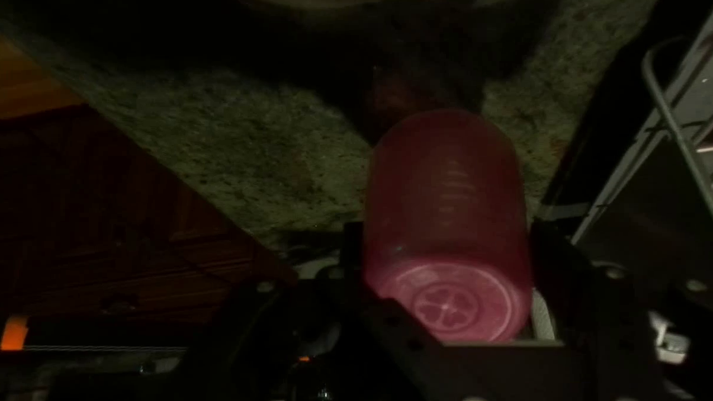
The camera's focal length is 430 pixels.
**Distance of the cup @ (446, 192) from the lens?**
About 0.16 meters

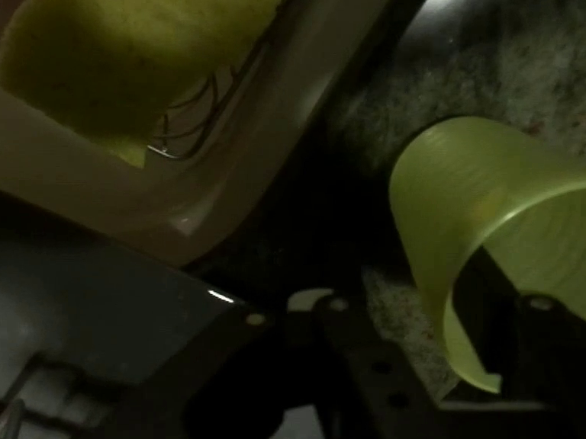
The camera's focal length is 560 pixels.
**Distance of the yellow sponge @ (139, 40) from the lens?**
About 0.24 meters

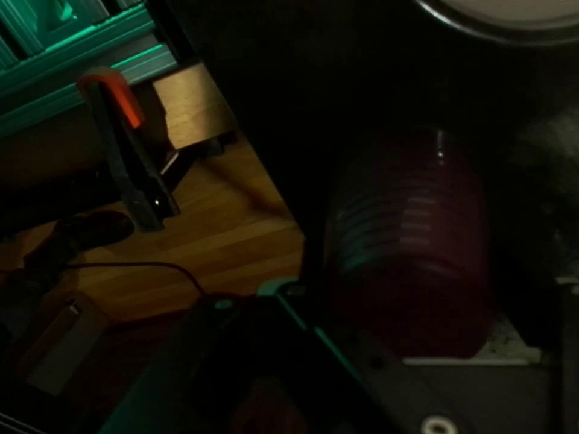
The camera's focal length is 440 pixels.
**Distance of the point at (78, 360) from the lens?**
About 2.14 meters

